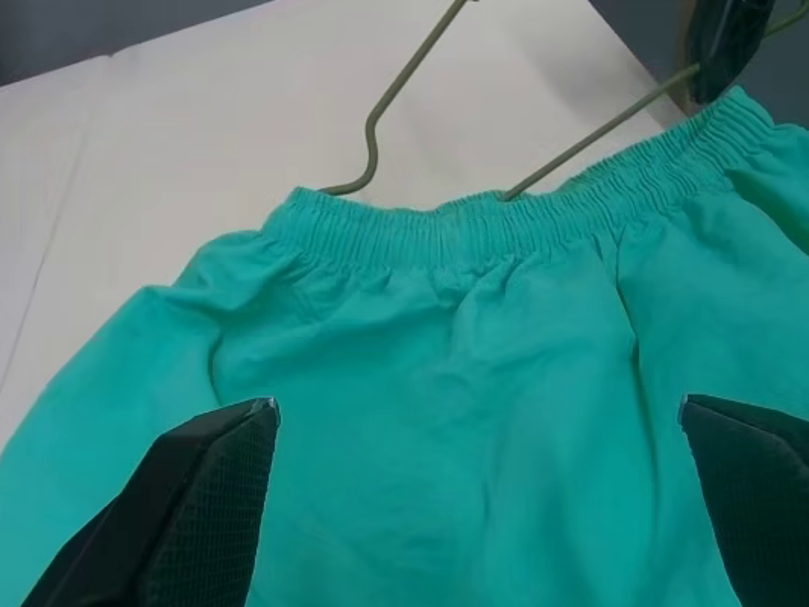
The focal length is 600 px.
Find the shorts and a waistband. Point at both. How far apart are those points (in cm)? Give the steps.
Shorts: pixel (487, 551), depth ≈ 18.2 cm
Waistband: pixel (478, 231), depth ≈ 25.5 cm
Difference in the image plane ≈ 11.3 cm
Depth difference = 25.5 − 18.2 = 7.3 cm
Distance = √(difference in the image plane² + depth difference²) = √(11.3² + 7.3²) = 13.5 cm
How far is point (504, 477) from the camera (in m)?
0.195
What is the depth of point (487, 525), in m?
0.187
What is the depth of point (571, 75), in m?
0.362
